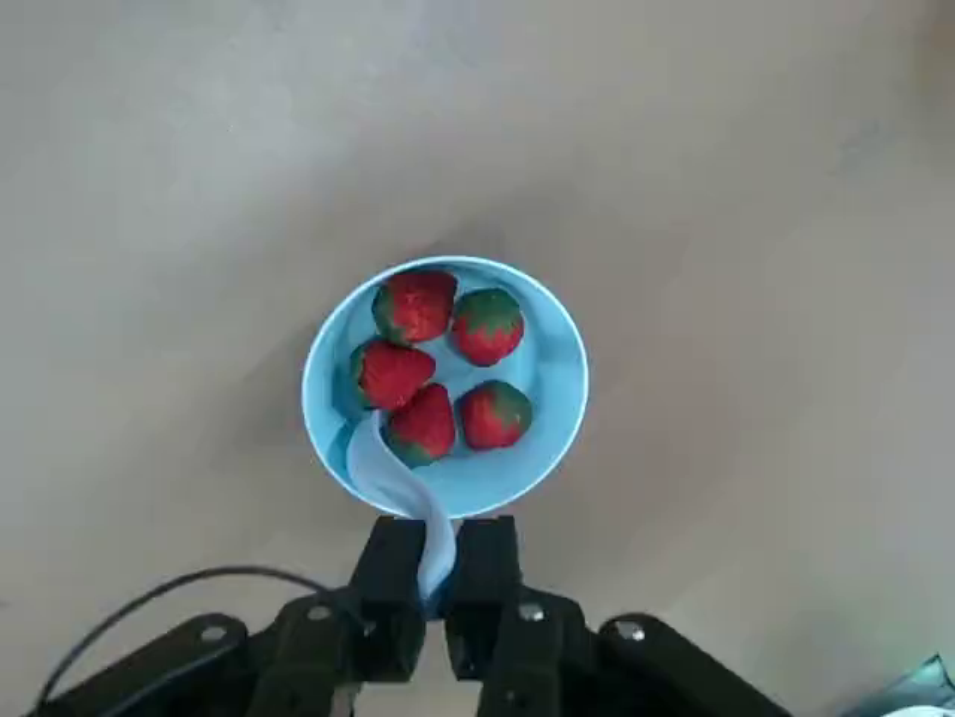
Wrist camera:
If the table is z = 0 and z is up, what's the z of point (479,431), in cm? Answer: 3
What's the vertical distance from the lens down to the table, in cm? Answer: 27
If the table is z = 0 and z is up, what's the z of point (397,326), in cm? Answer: 3
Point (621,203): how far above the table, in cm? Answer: 0
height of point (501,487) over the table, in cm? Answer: 4
